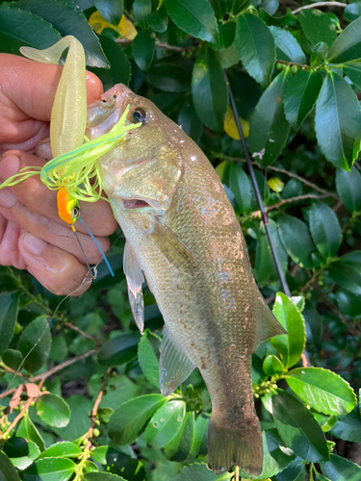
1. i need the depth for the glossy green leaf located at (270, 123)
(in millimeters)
Roughly 341 mm from the viewpoint.
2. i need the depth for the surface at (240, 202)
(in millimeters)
Roughly 392 mm from the viewpoint.
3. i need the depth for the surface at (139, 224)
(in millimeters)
Roughly 262 mm from the viewpoint.
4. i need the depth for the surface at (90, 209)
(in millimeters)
Roughly 281 mm from the viewpoint.
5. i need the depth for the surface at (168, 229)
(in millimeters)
Roughly 260 mm from the viewpoint.
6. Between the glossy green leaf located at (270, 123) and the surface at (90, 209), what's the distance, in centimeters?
It comes to 16.3 cm.
